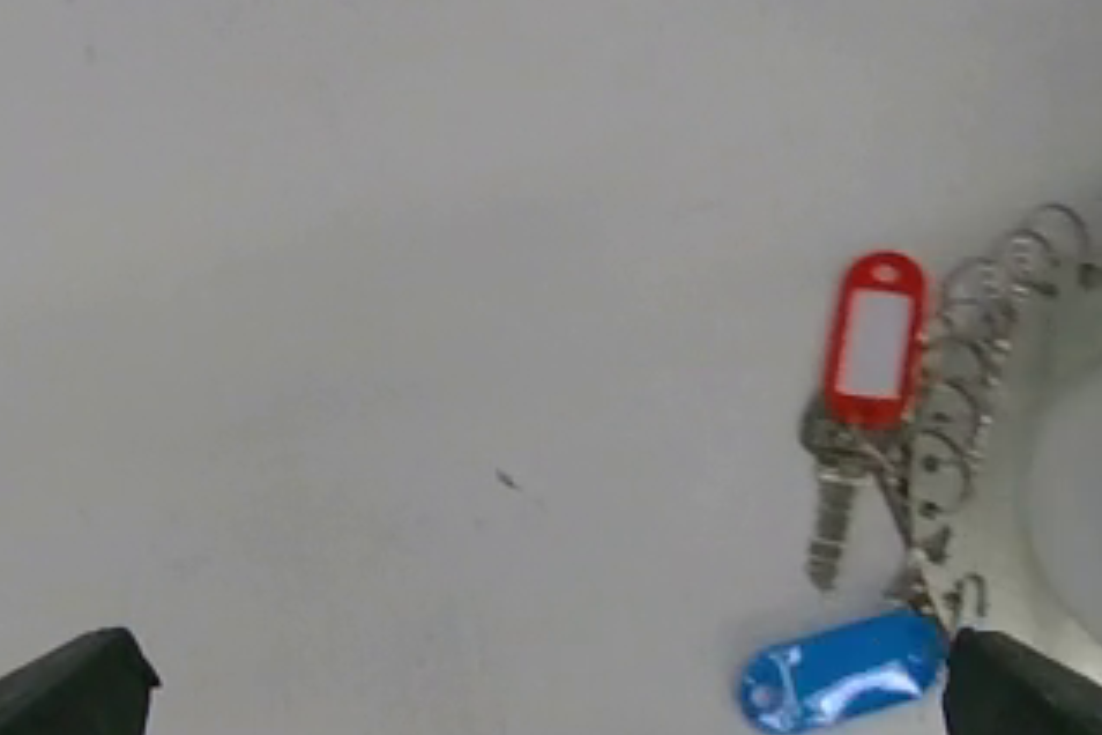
- the red tag width (real): 0.8 inches.
- the red tag longest dimension: 1.8 inches.
- estimated depth of the small silver key: 13.2 inches.
